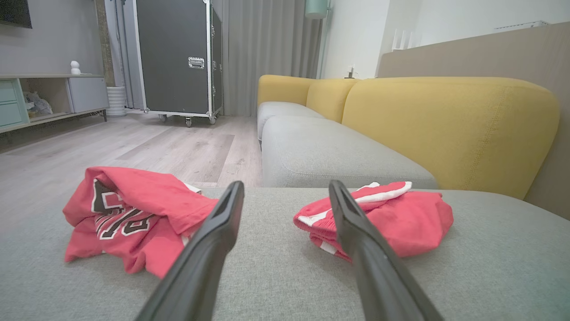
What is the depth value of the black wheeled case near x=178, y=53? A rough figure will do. Depth: 7 feet.
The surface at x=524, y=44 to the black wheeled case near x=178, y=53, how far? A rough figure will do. Estimated: 8 feet.
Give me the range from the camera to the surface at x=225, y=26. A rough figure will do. About 10 feet.
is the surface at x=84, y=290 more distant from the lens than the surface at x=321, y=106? No
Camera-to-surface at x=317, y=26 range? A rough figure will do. The depth is 10 feet.
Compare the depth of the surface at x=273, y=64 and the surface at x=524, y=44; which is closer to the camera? The closer one is the surface at x=524, y=44.
